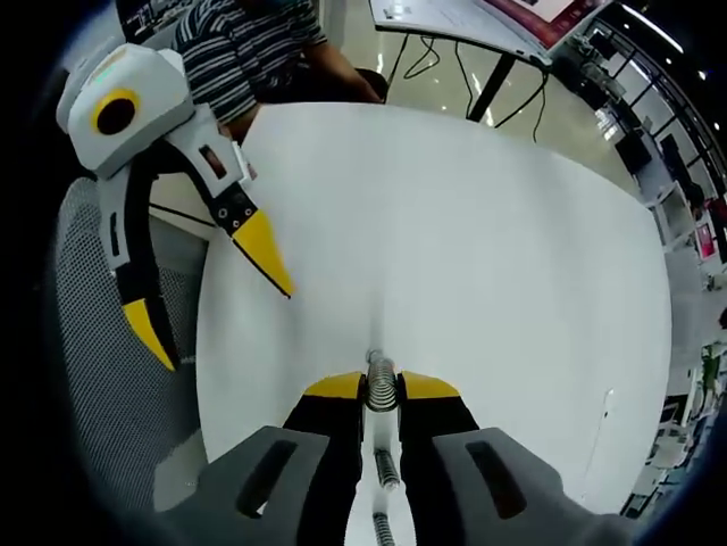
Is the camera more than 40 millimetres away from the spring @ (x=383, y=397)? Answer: yes
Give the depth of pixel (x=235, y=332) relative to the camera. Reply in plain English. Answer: Somewhere near 198 millimetres.
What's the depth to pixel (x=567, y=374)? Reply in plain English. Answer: About 215 millimetres.
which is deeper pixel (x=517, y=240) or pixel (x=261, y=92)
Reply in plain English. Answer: I think pixel (x=261, y=92).
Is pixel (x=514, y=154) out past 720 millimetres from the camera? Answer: no
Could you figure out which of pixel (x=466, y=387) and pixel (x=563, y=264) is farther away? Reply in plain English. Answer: Pixel (x=563, y=264) is more distant.
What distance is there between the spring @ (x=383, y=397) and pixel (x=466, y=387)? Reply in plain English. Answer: Close to 147 millimetres.
